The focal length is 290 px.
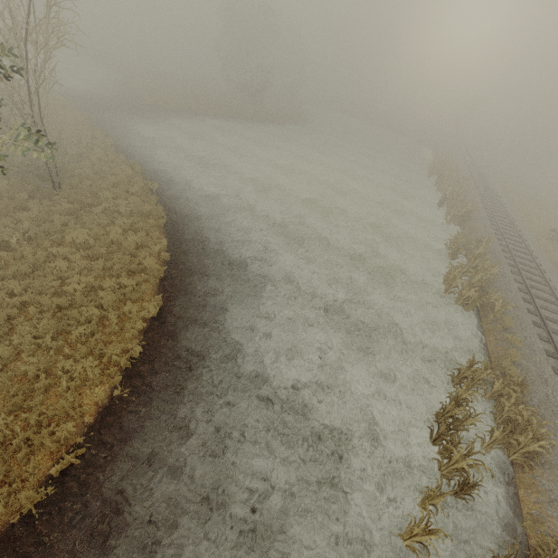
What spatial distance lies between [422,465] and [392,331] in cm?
528

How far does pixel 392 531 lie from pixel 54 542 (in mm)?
7451

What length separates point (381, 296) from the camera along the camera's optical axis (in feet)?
47.7

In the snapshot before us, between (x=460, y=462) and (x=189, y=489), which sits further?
(x=460, y=462)

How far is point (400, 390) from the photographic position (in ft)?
34.3

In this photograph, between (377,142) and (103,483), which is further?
(377,142)

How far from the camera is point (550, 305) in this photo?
1540 centimetres

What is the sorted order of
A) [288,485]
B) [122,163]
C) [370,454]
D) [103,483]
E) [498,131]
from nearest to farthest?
1. [103,483]
2. [288,485]
3. [370,454]
4. [122,163]
5. [498,131]

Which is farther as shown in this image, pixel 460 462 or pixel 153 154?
pixel 153 154

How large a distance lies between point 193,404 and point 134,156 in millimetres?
19764

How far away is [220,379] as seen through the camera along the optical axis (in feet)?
30.4

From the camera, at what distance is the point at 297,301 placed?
12.9 metres

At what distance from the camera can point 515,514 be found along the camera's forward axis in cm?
793

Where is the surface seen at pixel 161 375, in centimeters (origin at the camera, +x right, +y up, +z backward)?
(-358, -295, -892)

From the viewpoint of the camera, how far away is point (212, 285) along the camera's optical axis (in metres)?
12.5

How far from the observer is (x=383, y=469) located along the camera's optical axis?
8.29m

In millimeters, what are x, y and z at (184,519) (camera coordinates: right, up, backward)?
(-2119, -5376, -6570)

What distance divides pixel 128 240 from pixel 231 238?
4.99 m

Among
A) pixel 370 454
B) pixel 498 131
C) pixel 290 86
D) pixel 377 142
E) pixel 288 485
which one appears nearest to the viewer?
pixel 288 485

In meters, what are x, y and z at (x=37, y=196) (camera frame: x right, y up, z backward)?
(-11.65, 3.97, -14.05)
